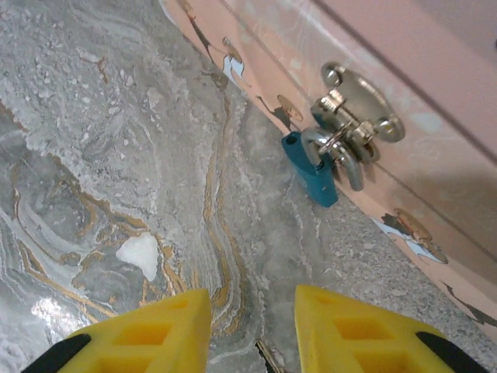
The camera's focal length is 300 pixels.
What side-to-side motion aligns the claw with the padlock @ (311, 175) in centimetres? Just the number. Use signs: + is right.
2.1
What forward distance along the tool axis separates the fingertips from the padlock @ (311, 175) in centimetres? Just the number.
3.2
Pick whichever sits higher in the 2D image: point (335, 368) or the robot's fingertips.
the robot's fingertips
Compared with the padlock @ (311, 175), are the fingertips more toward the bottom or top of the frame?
bottom
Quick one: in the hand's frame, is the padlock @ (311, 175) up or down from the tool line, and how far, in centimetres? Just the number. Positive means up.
2.9
